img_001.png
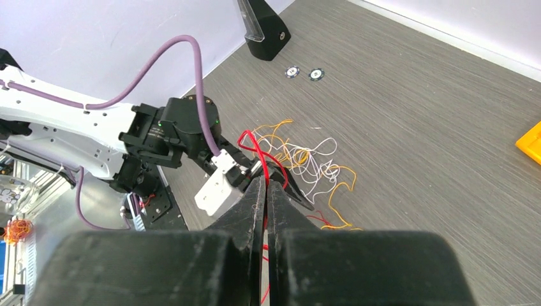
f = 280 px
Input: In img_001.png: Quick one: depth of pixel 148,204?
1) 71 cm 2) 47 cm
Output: 1
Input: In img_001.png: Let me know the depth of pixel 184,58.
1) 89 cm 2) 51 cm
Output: 1
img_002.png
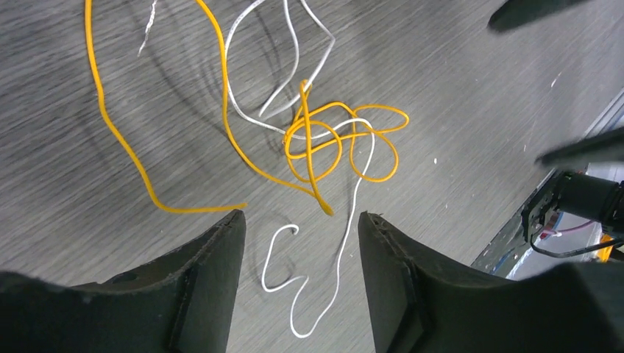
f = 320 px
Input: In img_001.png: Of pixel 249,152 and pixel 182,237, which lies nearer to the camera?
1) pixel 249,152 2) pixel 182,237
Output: 2
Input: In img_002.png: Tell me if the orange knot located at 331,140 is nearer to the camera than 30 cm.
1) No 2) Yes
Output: 2
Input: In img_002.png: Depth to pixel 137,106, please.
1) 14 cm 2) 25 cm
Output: 1
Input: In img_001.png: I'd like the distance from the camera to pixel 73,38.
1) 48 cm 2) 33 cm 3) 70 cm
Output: 3
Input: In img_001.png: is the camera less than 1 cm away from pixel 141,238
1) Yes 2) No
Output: 2
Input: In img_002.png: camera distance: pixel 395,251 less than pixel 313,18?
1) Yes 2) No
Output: 1
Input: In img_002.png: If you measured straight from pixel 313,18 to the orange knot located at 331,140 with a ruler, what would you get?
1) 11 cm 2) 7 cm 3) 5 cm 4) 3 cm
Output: 2
